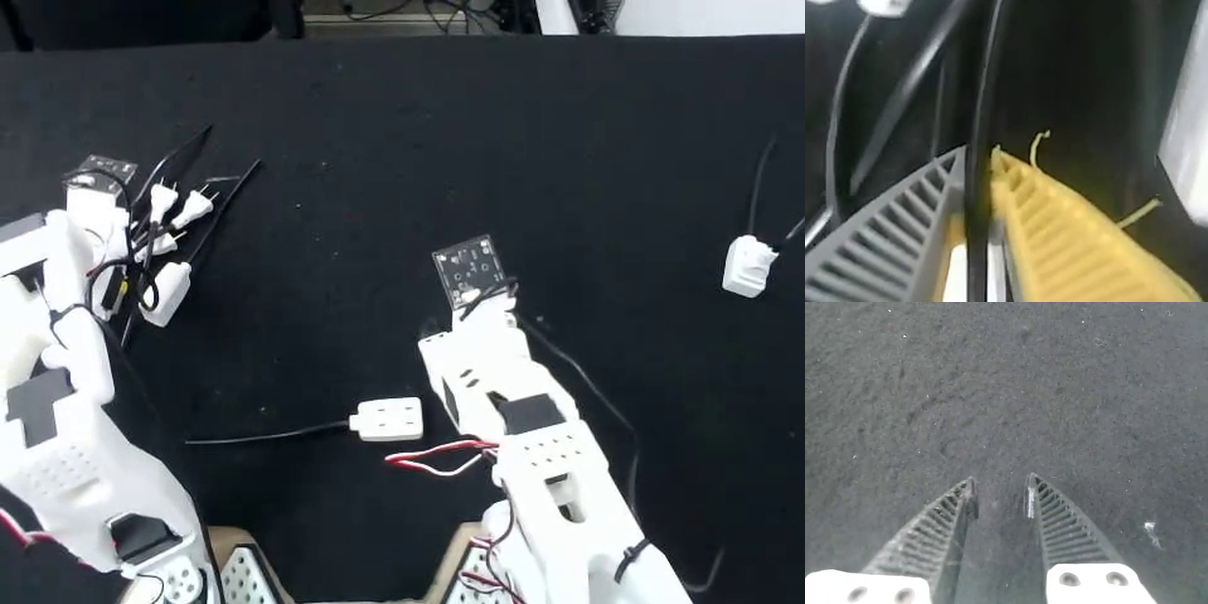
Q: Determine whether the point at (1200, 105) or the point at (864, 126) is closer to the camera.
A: The point at (1200, 105)
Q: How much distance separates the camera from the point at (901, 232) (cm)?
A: 10.3 cm
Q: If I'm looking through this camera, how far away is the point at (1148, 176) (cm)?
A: 12.7 cm
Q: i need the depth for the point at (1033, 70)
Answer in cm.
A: 12.3 cm
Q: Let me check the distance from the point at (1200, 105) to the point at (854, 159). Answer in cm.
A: 7.6 cm
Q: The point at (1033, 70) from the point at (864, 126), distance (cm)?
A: 3.9 cm
